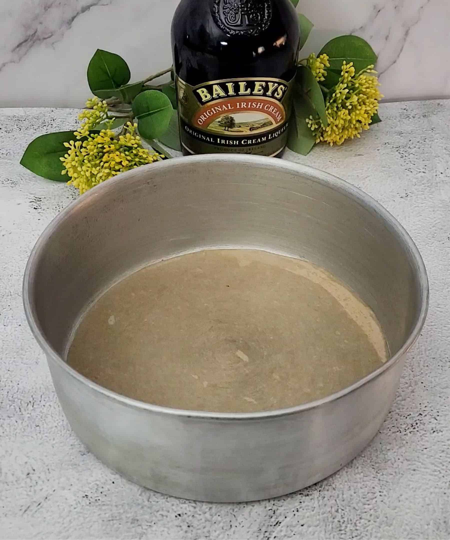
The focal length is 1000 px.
Seen from the camera, the green leaf at (x=311, y=91) lies at a depth of 0.666 m.
The green leaf at (x=311, y=91) and the bottle label at (x=235, y=115) are 0.065 m apart.
